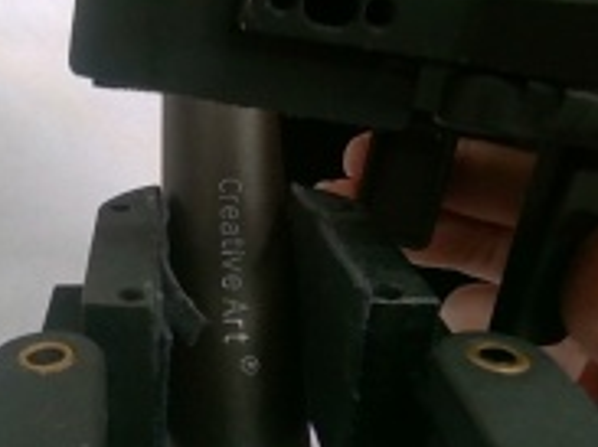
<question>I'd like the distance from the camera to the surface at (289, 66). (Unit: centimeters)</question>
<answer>7.8 cm</answer>
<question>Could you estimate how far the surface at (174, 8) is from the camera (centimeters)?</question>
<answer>7.3 cm</answer>
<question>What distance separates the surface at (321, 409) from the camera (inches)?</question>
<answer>3.3 in</answer>
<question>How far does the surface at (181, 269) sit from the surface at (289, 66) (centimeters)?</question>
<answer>3.1 cm</answer>
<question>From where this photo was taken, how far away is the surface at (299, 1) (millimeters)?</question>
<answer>69 mm</answer>
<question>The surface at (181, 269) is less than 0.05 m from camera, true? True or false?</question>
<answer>False</answer>
